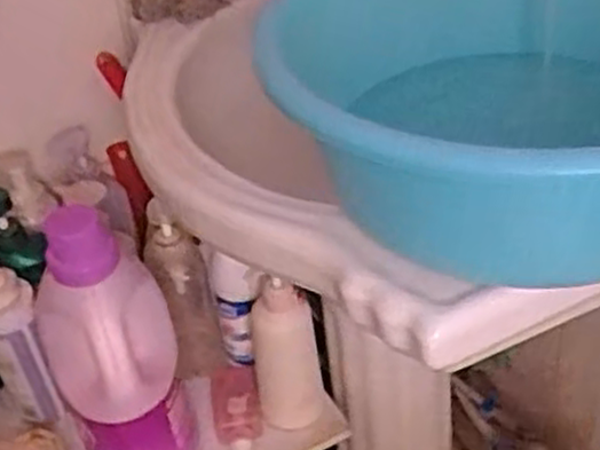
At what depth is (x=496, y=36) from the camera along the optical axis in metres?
0.685

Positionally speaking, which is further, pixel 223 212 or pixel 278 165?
pixel 278 165

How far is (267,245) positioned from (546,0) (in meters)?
0.292

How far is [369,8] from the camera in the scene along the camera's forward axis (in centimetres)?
66.9

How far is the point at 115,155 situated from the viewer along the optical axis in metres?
1.034

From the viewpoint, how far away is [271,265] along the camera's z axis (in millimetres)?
632

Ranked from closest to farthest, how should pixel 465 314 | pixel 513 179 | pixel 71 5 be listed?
pixel 513 179, pixel 465 314, pixel 71 5

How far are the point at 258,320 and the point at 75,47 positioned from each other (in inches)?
13.60

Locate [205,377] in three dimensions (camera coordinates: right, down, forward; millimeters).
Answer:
(-106, 172, 1000)

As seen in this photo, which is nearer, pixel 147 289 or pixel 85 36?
pixel 147 289

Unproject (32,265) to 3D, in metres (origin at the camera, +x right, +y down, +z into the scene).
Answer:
(-0.275, 0.041, 0.927)

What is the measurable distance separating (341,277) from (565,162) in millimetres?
198

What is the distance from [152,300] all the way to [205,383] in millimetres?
210

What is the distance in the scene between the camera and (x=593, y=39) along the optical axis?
658 mm

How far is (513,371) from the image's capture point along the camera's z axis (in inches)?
44.30

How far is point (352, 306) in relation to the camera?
57.6 centimetres

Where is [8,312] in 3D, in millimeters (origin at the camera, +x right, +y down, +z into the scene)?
(-281, 84, 873)

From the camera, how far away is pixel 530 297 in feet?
1.742

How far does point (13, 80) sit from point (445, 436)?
2.060ft

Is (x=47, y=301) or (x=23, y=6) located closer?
(x=47, y=301)

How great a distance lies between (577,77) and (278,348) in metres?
0.411

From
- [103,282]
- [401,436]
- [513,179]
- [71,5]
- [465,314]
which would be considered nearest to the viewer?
[513,179]

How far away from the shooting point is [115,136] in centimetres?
101.5
